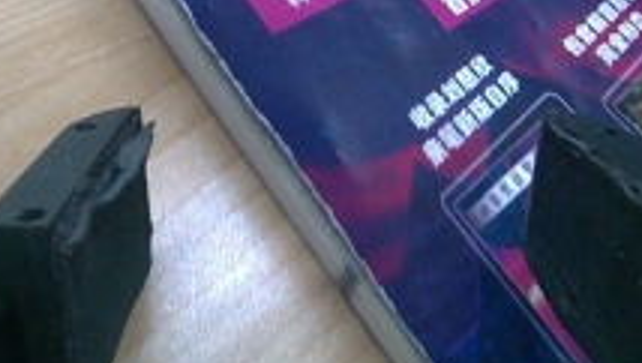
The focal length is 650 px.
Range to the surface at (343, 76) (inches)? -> 4.9 inches.
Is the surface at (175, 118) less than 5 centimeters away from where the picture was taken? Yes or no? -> No
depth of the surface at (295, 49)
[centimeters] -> Estimated at 12.4 centimeters.
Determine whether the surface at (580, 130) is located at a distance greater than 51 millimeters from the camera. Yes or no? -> Yes
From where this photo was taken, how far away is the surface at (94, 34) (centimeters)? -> Depth: 13.3 centimeters.
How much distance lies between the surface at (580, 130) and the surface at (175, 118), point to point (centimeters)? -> My estimate is 7.4 centimeters.
